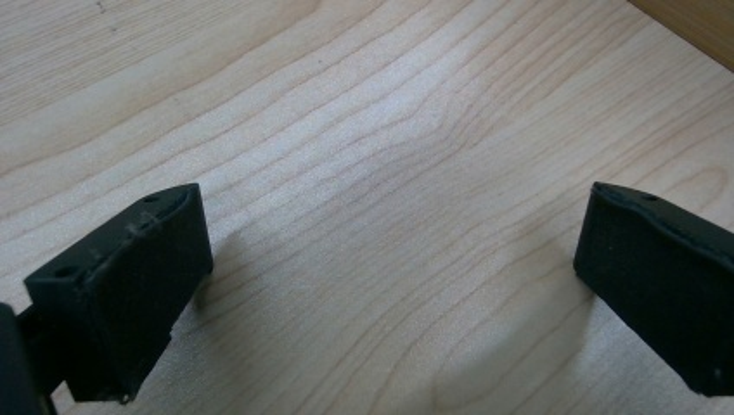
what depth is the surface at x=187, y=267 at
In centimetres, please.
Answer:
The surface at x=187, y=267 is at a depth of 7.5 cm.
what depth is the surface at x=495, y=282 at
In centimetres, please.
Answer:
The surface at x=495, y=282 is at a depth of 9.3 cm.
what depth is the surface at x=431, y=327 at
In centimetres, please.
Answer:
The surface at x=431, y=327 is at a depth of 8.9 cm.
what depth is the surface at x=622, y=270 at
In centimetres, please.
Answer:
The surface at x=622, y=270 is at a depth of 7.3 cm.
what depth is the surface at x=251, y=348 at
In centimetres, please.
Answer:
The surface at x=251, y=348 is at a depth of 8.6 cm.
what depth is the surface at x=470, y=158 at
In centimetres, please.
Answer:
The surface at x=470, y=158 is at a depth of 10.6 cm.
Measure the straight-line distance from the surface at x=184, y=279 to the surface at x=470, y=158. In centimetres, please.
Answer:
The actual distance between the surface at x=184, y=279 and the surface at x=470, y=158 is close to 7.8 cm.
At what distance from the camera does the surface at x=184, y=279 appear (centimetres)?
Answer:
The surface at x=184, y=279 sits 7.3 cm from the camera.
